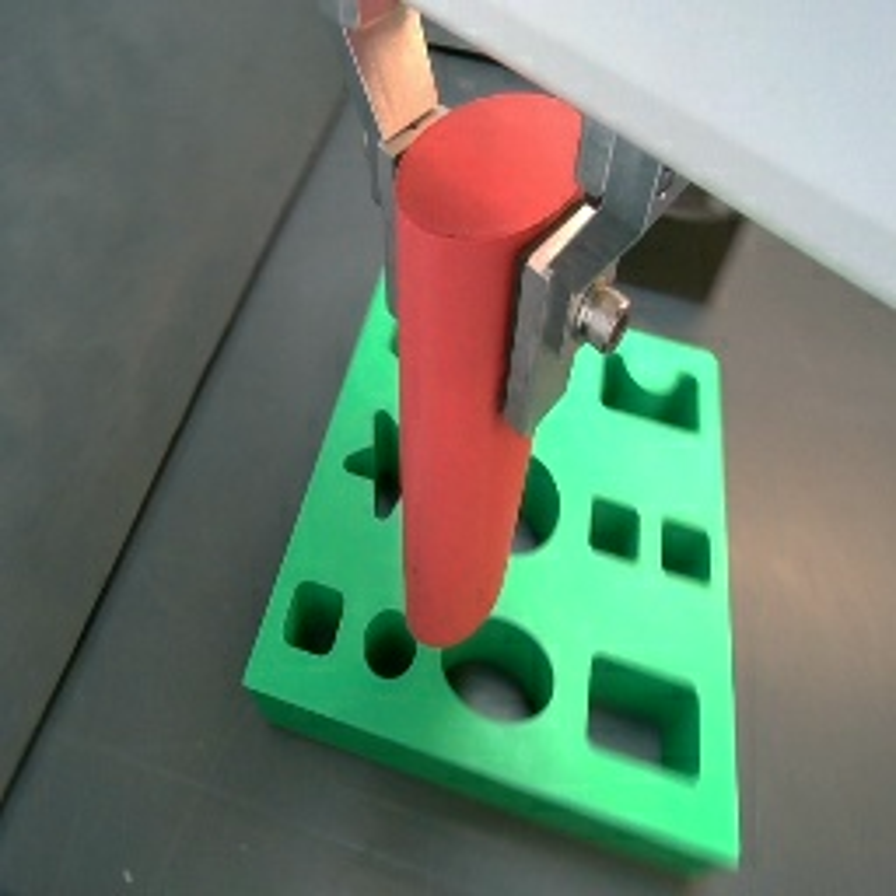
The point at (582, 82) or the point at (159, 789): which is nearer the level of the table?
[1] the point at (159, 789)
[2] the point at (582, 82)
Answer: [1] the point at (159, 789)
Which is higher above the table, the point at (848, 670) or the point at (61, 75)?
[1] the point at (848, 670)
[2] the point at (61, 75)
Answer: [2] the point at (61, 75)
